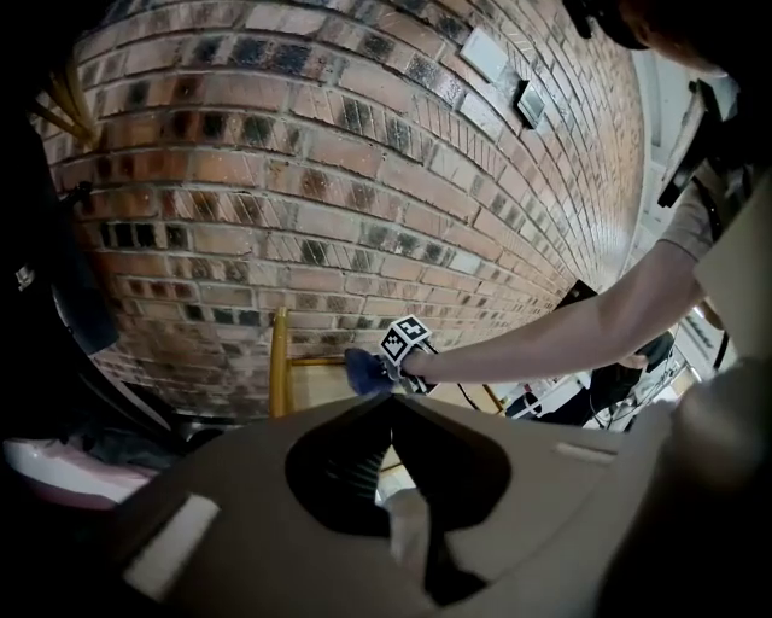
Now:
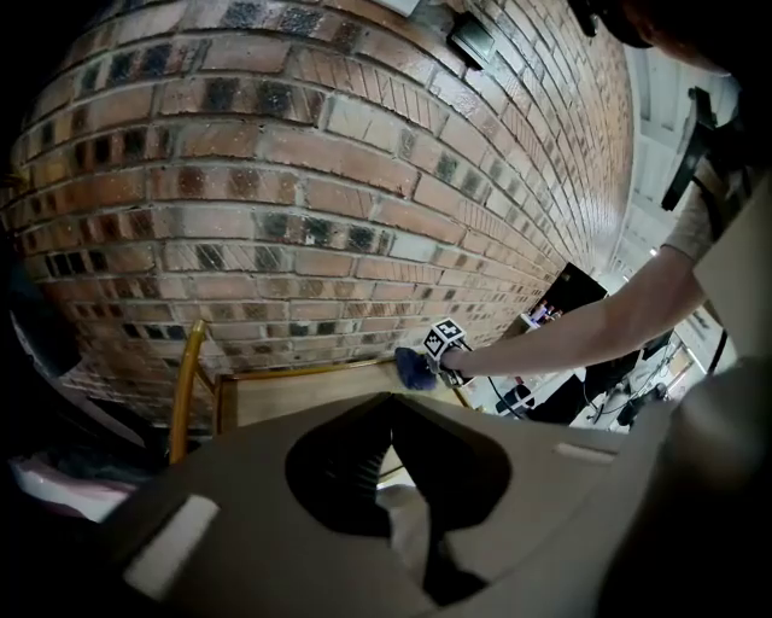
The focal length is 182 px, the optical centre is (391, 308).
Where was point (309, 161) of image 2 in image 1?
[413, 190]
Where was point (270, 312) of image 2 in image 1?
[348, 305]
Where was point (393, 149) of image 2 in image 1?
[468, 188]
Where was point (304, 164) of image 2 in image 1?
[409, 192]
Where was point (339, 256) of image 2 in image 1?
[414, 264]
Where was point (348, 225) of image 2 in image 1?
[427, 241]
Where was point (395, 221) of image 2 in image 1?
[458, 241]
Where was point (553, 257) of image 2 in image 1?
[565, 274]
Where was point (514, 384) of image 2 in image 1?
[523, 391]
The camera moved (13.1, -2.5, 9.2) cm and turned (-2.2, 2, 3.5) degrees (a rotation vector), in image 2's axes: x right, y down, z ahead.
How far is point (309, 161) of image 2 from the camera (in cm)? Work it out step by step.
In image 1: (413, 190)
Lens distortion: too large to triangulate
Depth by eye ≈ 20.2 cm
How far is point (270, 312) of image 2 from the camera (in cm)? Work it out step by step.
In image 1: (348, 305)
Lens distortion: too large to triangulate
Depth by eye ≈ 34.0 cm
